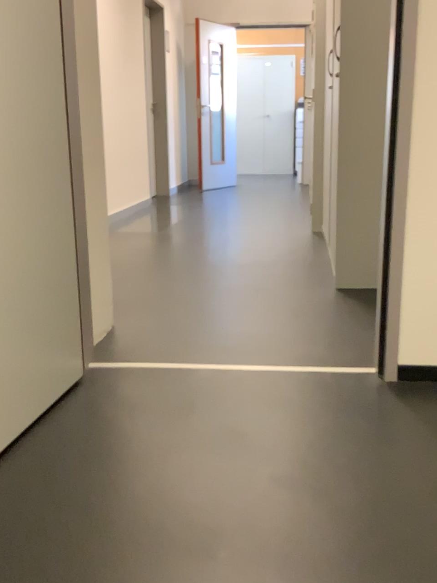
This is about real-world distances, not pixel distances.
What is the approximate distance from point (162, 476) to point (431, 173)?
1.10 metres

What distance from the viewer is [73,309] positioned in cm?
216

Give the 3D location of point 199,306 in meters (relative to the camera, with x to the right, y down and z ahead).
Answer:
(-0.08, 0.06, 3.09)

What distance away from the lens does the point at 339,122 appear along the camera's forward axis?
3.37 m

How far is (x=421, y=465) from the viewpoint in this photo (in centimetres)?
158

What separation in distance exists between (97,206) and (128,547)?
148cm

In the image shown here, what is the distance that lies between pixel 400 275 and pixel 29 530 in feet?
4.03

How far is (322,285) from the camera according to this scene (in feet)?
11.3

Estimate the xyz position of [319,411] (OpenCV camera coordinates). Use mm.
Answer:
(265, 316, 1904)

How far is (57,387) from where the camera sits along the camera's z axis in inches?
78.7

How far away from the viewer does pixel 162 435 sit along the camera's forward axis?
1770mm

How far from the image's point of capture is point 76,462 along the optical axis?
5.34 ft

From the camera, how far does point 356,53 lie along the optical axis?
328cm

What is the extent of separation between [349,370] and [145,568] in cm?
114

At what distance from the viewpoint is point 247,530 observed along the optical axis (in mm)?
1329

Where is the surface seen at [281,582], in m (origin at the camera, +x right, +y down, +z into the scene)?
(0.10, 0.47, 1.17)

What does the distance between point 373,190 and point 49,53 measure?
5.89 ft
